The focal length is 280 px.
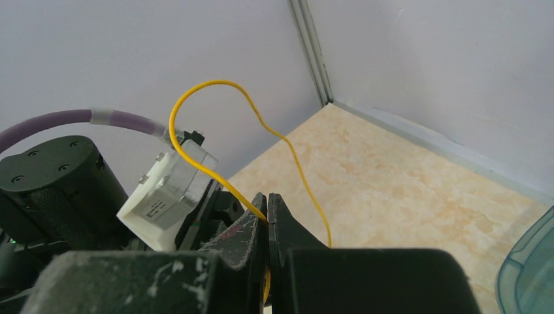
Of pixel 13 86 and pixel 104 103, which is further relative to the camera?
pixel 104 103

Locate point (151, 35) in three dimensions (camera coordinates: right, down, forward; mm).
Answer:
(-238, -234, 532)

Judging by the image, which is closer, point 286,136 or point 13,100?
point 13,100

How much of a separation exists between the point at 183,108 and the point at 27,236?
46.5 cm

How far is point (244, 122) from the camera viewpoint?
725 mm

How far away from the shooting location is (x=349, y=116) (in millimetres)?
720

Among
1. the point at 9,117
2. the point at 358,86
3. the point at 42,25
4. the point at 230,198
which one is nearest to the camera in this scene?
the point at 230,198

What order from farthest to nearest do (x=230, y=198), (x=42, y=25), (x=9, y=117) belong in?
(x=9, y=117)
(x=42, y=25)
(x=230, y=198)

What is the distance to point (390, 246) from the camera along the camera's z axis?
0.468 meters

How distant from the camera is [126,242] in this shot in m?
0.218

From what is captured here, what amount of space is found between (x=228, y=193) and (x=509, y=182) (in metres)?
0.497

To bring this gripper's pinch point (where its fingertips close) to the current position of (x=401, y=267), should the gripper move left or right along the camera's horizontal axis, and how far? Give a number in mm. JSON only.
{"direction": "right", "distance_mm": 18}

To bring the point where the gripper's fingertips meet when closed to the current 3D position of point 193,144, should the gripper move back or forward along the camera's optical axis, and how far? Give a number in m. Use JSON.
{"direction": "forward", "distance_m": 0.021}

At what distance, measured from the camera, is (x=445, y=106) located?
521 mm

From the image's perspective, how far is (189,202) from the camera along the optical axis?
157mm

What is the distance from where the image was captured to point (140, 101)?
0.574 m

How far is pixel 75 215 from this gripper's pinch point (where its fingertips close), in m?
0.138

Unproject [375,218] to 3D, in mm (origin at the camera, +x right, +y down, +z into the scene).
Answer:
(178, 107, 511)

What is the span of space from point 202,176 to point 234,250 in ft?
0.309

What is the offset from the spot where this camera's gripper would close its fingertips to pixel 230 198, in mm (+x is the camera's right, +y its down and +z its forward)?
(-31, 9, 64)

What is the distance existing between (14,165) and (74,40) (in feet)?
1.294

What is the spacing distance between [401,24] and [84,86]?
0.576 metres

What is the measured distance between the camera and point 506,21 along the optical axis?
354mm

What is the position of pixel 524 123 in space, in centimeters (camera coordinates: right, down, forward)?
(37.1, -5.3, 41.9)

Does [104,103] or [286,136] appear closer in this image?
[104,103]

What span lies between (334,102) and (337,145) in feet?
0.601

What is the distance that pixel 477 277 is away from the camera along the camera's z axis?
0.396m
